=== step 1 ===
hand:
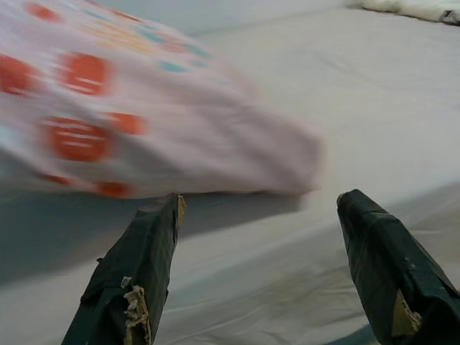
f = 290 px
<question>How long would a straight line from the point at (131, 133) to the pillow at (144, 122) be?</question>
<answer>15mm.</answer>
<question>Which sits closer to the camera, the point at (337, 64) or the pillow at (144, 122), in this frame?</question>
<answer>The pillow at (144, 122).</answer>
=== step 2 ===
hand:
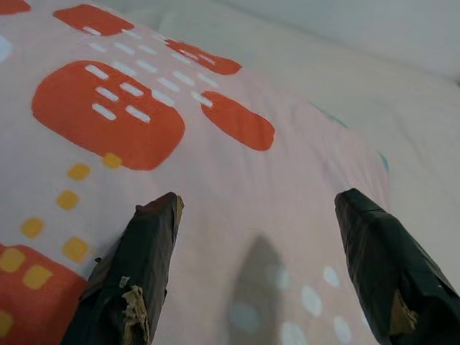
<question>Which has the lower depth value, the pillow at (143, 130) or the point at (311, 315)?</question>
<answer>The point at (311, 315).</answer>
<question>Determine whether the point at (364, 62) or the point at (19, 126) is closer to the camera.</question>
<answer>The point at (19, 126).</answer>
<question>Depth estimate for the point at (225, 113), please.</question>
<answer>182mm.</answer>
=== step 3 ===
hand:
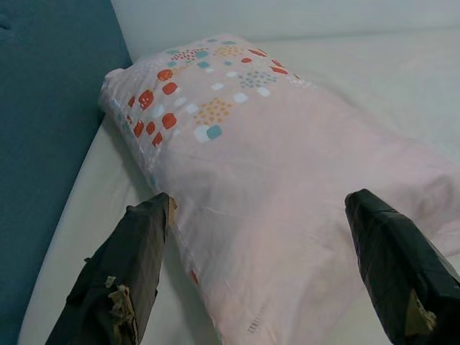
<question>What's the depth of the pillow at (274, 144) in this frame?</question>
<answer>353mm.</answer>
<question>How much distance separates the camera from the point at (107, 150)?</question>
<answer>634mm.</answer>
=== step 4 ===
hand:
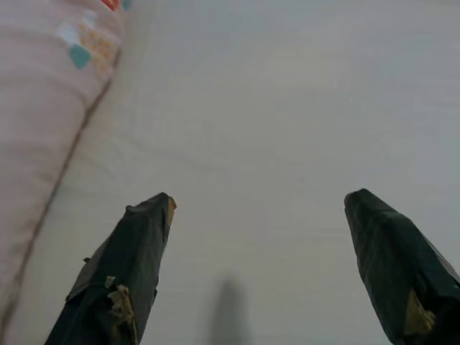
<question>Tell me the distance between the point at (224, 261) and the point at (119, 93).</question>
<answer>233mm.</answer>
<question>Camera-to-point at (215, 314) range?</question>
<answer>174mm.</answer>
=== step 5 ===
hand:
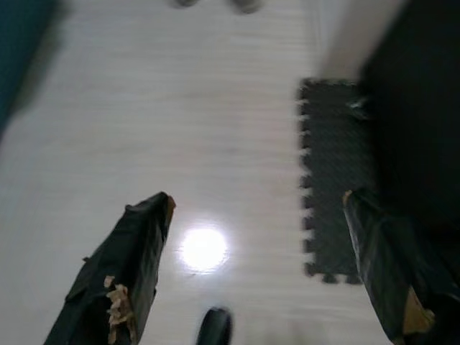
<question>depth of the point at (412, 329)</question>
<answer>65mm.</answer>
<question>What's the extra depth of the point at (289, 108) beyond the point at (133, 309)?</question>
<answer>762mm.</answer>
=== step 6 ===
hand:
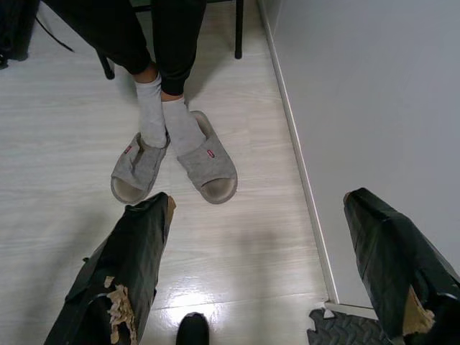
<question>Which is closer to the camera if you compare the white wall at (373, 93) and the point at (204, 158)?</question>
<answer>The white wall at (373, 93).</answer>
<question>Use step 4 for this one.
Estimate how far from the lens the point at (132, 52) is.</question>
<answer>399mm.</answer>
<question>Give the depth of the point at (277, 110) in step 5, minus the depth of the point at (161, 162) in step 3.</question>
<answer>430mm.</answer>
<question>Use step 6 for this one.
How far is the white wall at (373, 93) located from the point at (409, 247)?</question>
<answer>411mm.</answer>
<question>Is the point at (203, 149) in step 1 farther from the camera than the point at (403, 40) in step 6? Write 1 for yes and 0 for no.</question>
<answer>0</answer>
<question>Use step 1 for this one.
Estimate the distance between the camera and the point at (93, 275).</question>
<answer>68mm.</answer>
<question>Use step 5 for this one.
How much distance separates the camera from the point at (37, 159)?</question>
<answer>794mm.</answer>
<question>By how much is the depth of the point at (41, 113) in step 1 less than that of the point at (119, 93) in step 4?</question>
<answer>156mm.</answer>
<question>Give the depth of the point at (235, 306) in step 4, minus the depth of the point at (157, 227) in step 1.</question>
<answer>100mm.</answer>
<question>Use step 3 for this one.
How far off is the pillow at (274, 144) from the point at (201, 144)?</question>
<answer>94mm.</answer>
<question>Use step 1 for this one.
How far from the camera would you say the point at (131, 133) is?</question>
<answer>189mm.</answer>
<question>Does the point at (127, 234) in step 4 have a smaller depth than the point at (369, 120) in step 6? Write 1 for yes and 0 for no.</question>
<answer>1</answer>
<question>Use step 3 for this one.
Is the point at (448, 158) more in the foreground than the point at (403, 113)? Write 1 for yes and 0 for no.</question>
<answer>1</answer>
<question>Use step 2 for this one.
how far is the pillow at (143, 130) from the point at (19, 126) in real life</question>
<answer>51mm.</answer>
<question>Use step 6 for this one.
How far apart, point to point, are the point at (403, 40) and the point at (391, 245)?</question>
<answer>374mm.</answer>
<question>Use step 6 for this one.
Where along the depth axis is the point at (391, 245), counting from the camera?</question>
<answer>76mm.</answer>
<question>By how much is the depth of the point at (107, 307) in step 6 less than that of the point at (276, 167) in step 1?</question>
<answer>207mm.</answer>
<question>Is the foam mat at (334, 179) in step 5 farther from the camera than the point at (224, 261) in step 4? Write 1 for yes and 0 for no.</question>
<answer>1</answer>
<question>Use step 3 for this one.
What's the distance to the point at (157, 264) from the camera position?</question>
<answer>91mm.</answer>
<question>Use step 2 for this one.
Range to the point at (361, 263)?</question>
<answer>85mm.</answer>
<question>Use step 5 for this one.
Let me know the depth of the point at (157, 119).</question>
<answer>839mm.</answer>
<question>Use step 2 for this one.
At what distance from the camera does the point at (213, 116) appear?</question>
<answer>184mm.</answer>
